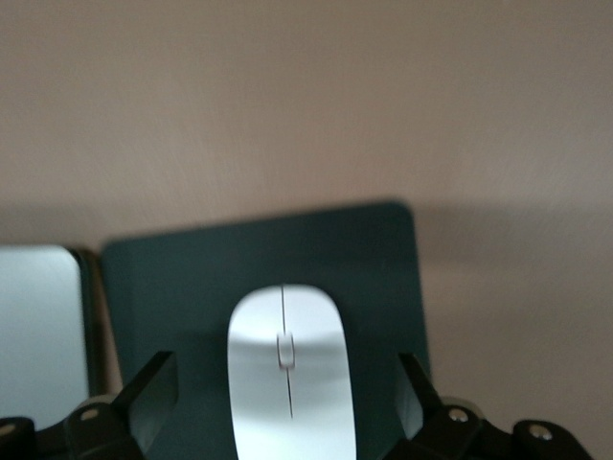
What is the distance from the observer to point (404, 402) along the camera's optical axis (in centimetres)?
13.7

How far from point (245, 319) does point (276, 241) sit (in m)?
0.04

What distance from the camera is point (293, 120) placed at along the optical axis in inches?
7.27

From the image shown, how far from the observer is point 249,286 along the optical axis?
0.629ft

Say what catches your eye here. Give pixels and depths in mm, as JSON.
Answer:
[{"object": "mouse", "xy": [287, 375], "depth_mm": 173}]

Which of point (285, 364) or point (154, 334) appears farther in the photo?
point (154, 334)

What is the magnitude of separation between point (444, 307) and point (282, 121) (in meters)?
0.13

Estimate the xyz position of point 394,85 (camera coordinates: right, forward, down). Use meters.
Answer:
(0.042, 0.183, -0.073)

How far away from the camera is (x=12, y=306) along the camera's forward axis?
181 millimetres

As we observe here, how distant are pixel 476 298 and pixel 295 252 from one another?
0.318 feet

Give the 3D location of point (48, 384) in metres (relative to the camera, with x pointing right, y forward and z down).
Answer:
(-0.131, 0.184, 0.075)

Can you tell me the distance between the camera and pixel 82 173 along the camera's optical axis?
0.19 meters

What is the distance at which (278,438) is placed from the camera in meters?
0.17

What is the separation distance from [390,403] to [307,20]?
0.20 metres

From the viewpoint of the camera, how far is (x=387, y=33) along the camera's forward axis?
181 mm

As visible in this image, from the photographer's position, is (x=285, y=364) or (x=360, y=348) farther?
(x=360, y=348)

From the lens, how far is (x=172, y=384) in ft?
0.49
